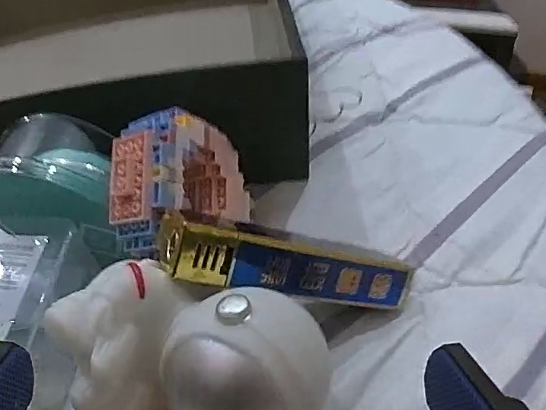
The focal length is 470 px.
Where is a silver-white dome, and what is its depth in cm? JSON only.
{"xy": [242, 379], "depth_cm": 9.9}
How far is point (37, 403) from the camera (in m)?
0.129
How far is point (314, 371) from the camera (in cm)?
10.4
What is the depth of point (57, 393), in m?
0.137
